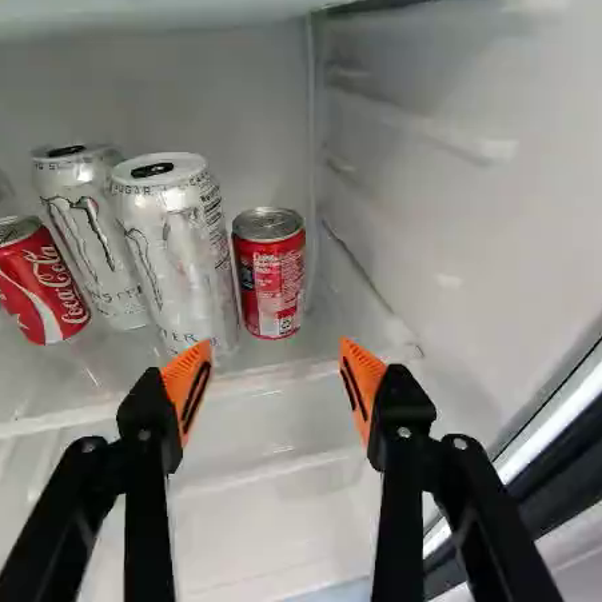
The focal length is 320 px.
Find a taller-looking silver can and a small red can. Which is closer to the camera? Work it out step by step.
Taller-looking silver can: at (166, 194), depth ≈ 17.3 cm
Small red can: at (267, 234), depth ≈ 23.2 cm
Compare the depths: 17.3 < 23.2
Closer to the camera: taller-looking silver can
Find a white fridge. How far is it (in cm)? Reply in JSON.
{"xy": [469, 127], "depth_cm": 18.4}
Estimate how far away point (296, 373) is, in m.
0.261
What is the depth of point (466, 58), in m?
0.175
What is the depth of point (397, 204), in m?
0.270
